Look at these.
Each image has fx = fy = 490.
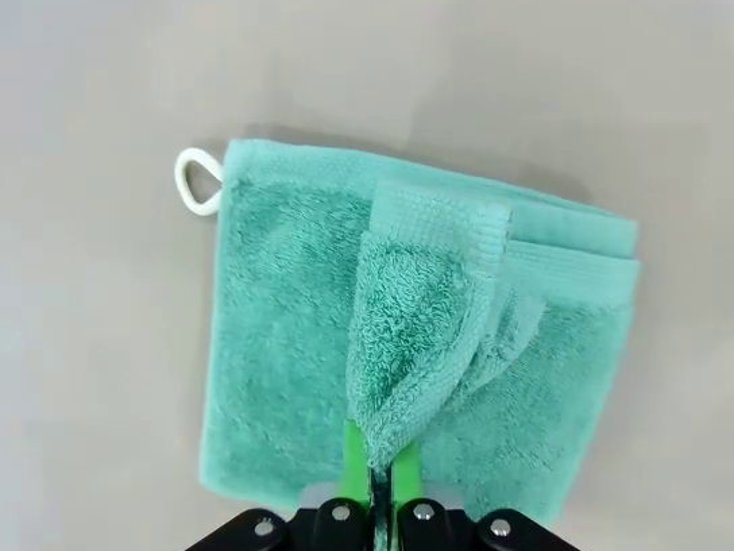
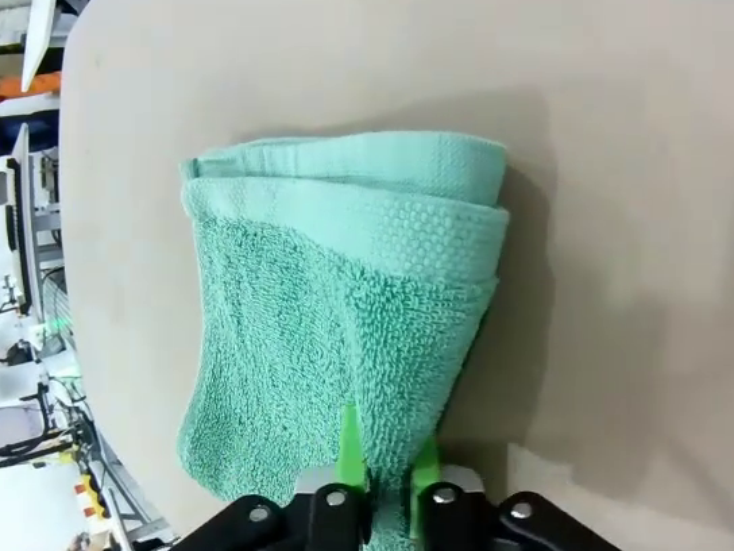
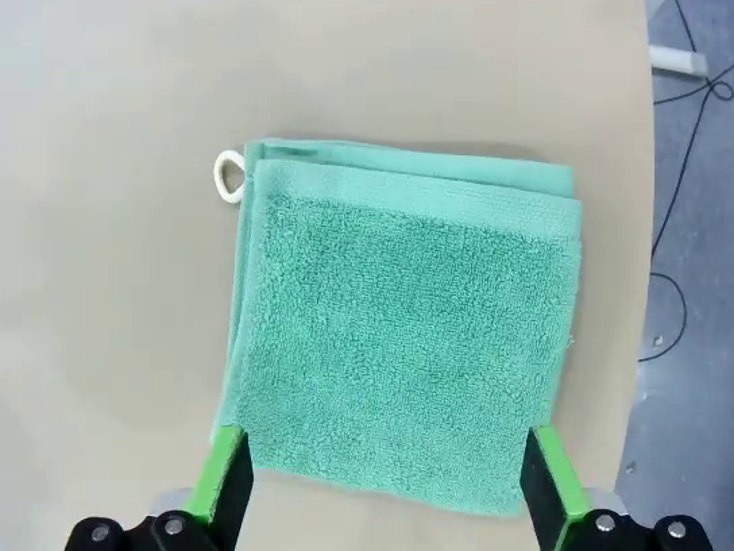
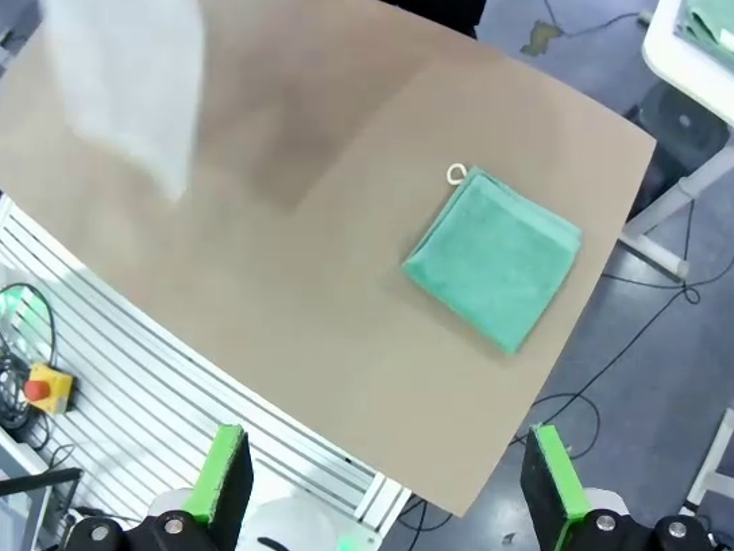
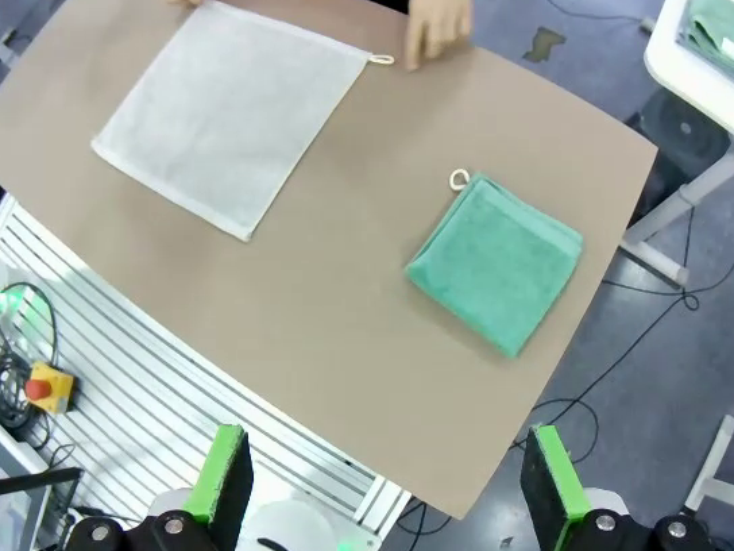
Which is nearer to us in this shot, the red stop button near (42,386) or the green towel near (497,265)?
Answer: The green towel.
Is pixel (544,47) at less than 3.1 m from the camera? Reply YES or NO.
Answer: YES.
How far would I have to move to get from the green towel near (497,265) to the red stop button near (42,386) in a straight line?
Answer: 0.760 m.
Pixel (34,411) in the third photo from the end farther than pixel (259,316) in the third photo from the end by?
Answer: 0.082 m.
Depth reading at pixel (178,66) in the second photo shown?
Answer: 0.277 m.
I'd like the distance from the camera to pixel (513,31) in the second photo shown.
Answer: 0.123 m.
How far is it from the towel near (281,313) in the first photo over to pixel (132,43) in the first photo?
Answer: 0.144 m.
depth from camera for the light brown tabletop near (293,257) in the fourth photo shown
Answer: 0.637 m.
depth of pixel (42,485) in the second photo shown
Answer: 2.388 m.
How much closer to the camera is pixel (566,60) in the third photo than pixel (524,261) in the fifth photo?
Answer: 0.352 m.
